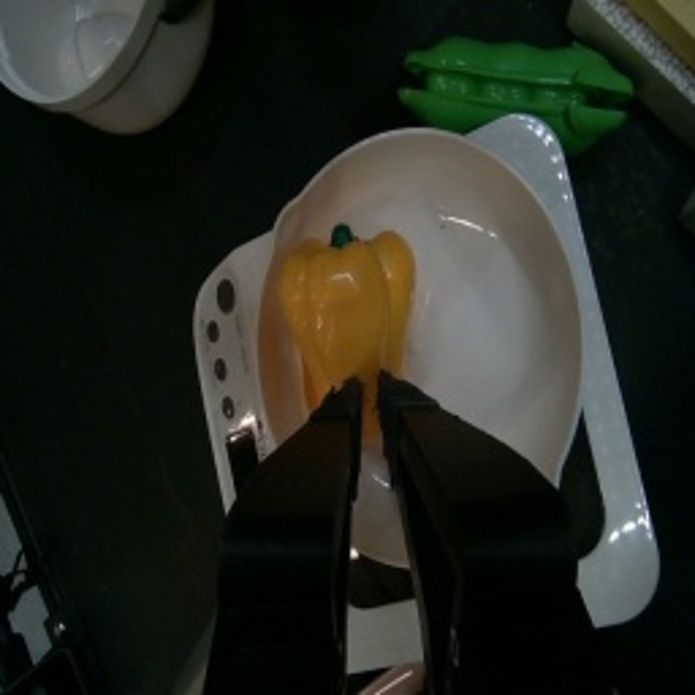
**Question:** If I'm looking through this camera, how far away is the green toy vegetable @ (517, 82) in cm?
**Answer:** 17.0 centimetres

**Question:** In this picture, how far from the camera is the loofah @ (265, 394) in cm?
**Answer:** Not visible

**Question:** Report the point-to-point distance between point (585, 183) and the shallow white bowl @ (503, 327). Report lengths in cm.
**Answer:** 7.2 centimetres

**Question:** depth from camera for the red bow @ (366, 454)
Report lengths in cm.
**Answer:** Not in view

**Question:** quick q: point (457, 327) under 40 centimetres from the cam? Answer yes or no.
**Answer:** Yes

